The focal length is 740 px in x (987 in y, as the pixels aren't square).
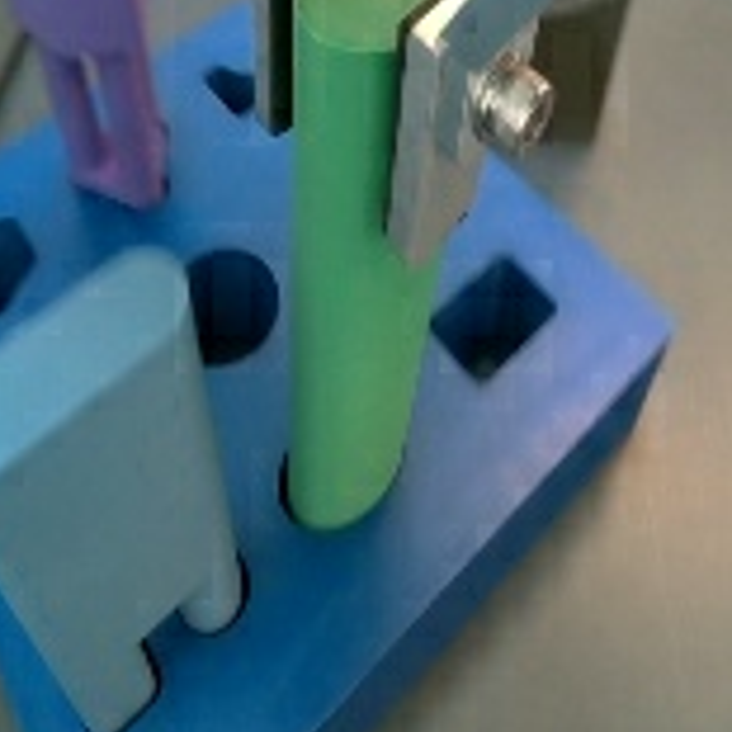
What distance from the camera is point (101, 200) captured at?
29.5cm

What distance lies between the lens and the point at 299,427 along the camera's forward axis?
20.9 cm

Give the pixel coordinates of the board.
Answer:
[432,521]

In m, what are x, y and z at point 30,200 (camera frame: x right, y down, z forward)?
(-0.139, -0.051, 0.294)

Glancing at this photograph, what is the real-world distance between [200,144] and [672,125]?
0.823 feet

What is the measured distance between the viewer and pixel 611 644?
0.891 ft

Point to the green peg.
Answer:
(356,214)

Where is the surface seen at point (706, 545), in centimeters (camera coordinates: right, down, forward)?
(12.7, 5.0, 29.0)

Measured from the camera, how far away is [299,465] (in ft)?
0.723

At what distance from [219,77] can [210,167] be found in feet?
0.171

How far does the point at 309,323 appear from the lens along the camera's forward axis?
179 millimetres

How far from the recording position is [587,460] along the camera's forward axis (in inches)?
10.97

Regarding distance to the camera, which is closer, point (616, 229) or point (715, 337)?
point (715, 337)

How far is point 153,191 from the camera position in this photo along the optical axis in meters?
0.291

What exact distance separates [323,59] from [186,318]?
4.5cm

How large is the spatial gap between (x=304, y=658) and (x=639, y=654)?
0.127 m

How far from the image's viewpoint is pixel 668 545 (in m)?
0.289

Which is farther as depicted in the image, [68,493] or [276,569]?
[276,569]
